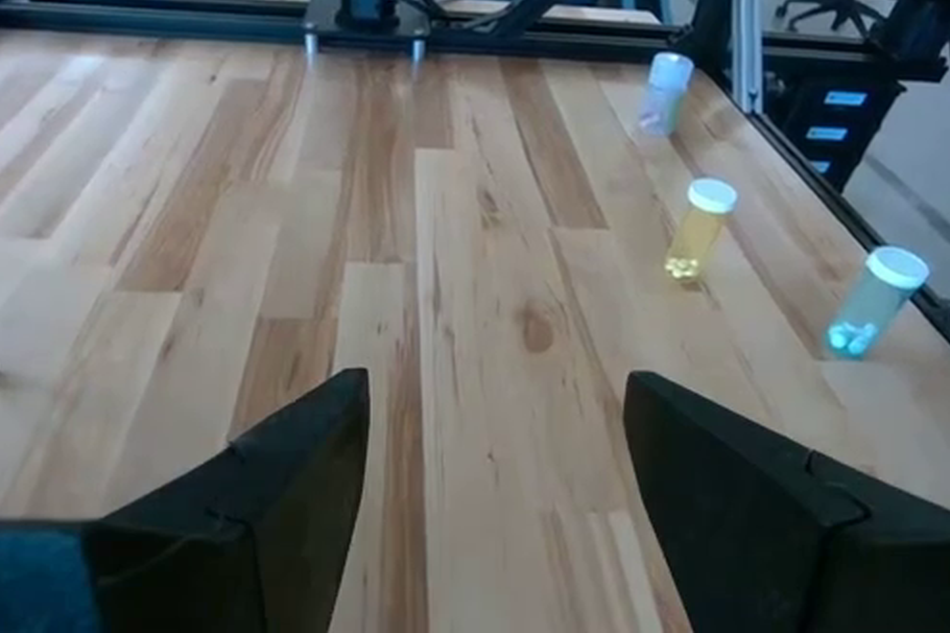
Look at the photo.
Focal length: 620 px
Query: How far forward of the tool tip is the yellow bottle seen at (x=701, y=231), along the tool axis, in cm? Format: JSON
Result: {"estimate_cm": 26.5}
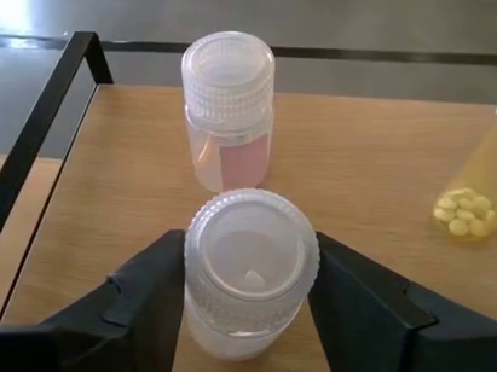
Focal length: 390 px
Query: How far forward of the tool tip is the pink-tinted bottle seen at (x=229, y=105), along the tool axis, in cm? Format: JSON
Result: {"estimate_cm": 3.4}
